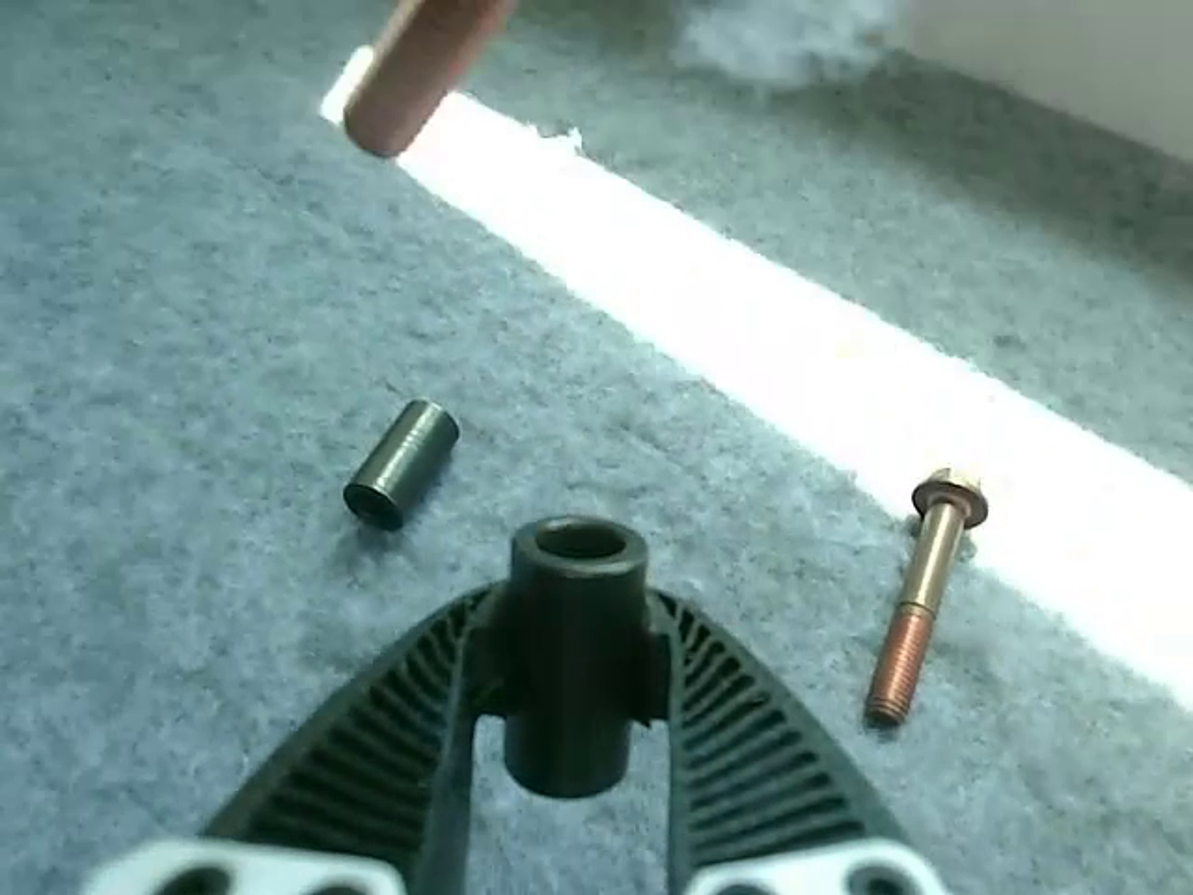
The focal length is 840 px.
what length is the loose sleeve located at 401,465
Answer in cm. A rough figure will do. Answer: Looks like 4 centimeters.
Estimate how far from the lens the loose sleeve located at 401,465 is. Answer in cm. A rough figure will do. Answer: The depth is 22 centimeters.
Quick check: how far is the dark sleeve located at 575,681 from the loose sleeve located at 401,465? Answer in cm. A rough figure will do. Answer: Straight line: 12 centimeters.
